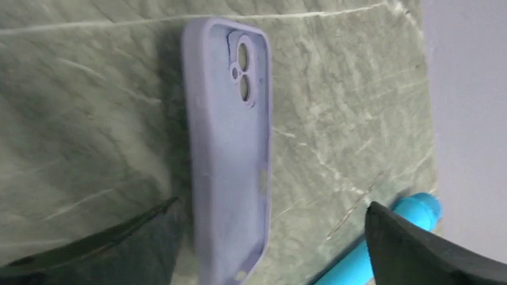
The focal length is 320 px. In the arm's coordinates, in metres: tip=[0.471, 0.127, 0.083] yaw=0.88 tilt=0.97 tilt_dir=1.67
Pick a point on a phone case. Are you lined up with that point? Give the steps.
Phone case: at (229, 111)
Spot straight below the gripper: (211, 181)
Gap right in the picture ≈ 0.016 m
Gap up in the picture ≈ 0.038 m
Picture right, in the arm's axes = (cos(yaw), sin(yaw)) = (cos(0.88), sin(0.88)) = (0.637, 0.771)
Picture up, in the arm's axes = (-sin(yaw), cos(yaw)) = (-0.771, 0.637)
Move = gap right × picture right + gap up × picture up = 0.016 × (0.637, 0.771) + 0.038 × (-0.771, 0.637) = (-0.019, 0.037) m
Target = tip + move = (0.471, 0.127) + (-0.019, 0.037) = (0.452, 0.164) m
Length of the move = √((-0.019)² + 0.037²) = 0.042 m
Lined up (within 0.02 m)? 0.042 ≥ 0.02, so no
